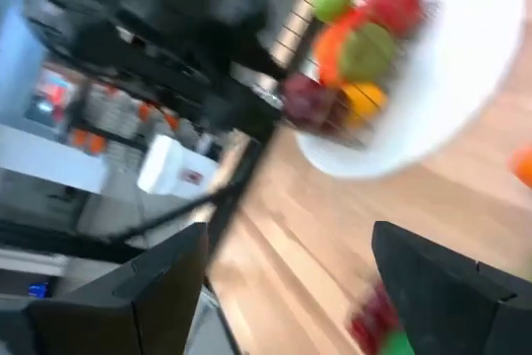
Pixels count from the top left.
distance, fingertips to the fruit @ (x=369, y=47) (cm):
38.5
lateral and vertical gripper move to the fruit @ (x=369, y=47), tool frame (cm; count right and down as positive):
[13.4, -7.1]
